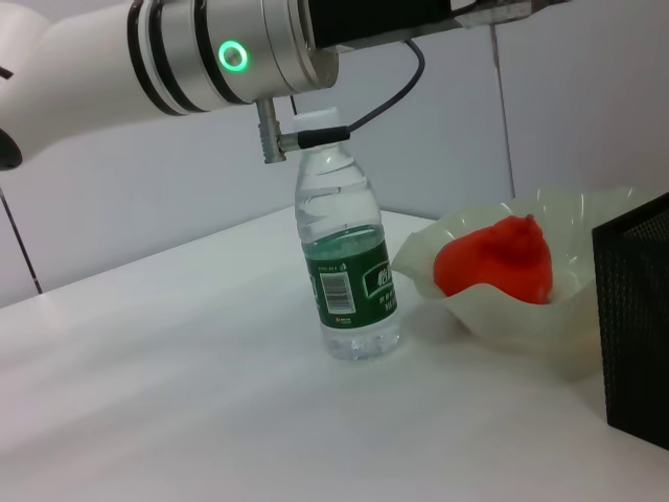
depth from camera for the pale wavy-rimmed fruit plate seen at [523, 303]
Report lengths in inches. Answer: 14.8 in.
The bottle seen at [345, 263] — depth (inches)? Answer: 16.8 in.
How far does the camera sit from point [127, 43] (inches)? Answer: 13.8 in.
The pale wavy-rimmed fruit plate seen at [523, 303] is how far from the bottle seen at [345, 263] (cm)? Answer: 11.9 cm.
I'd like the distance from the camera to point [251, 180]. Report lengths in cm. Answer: 90.4 cm.
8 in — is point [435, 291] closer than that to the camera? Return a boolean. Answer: False
